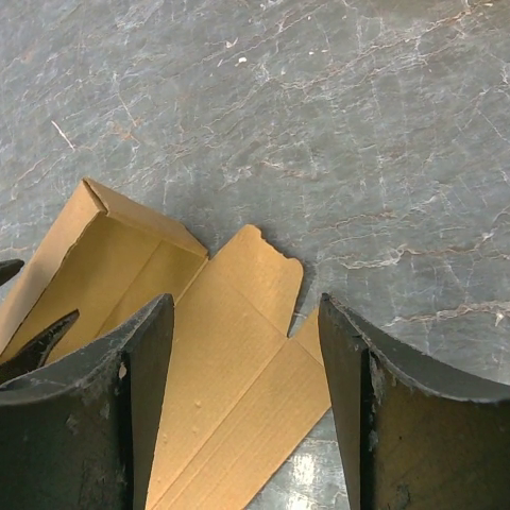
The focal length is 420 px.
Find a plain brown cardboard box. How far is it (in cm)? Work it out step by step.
Position in the image: (247, 392)
Edge pixels: (42, 242), (297, 443)
Size in pixels = sqrt((297 - 42)^2 + (443 - 242)^2) = 325 px
Real size: about 21.6 cm
Depth = focal length * real size / size in pixels = 420 * 21.6 / 325 = 27.9 cm
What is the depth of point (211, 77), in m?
0.37
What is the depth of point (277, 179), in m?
0.31
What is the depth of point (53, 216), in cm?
43.8
